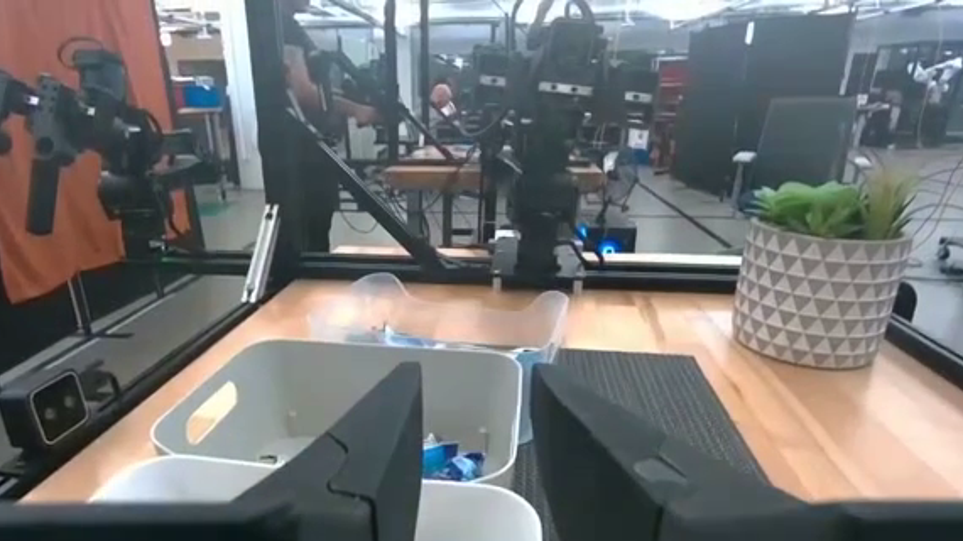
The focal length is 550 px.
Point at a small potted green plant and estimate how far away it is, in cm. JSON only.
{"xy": [828, 244], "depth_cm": 46.8}
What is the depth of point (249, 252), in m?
0.85
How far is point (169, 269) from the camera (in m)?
0.83
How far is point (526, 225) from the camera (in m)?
0.73
